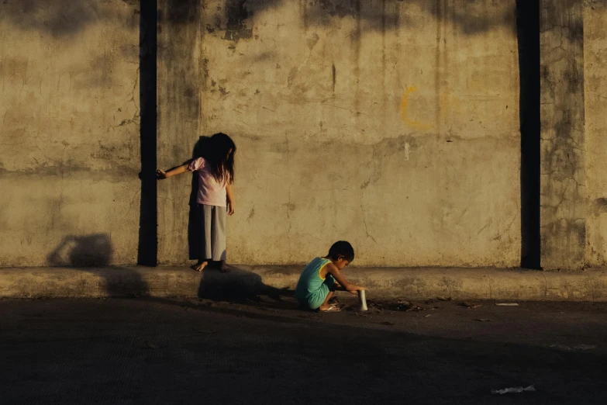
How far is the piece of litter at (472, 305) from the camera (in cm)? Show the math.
Endpoints: (459, 303), (480, 306)
Real span ≈ 19.9 cm
Span in pixels = √((480 − 459)² + (306 − 303)²) = 21 px
Focal length ≈ 810 px
Distance = focal length × real span ÷ span in pixels = 810 × 19.9 ÷ 21 = 767.6 cm
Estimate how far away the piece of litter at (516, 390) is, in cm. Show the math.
Endpoints: (491, 392), (535, 388)
Real span ≈ 25.4 cm
Span in pixels = √((535 − 491)² + (392 − 388)²) = 44 px
Distance = focal length × real span ÷ span in pixels = 810 × 25.4 ÷ 44 = 467.6 cm
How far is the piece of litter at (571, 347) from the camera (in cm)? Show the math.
Endpoints: (550, 347), (596, 347)
Real span ≈ 33.0 cm
Span in pixels = 596 − 550 = 46 px
Distance = focal length × real span ÷ span in pixels = 810 × 33.0 ÷ 46 = 581.1 cm
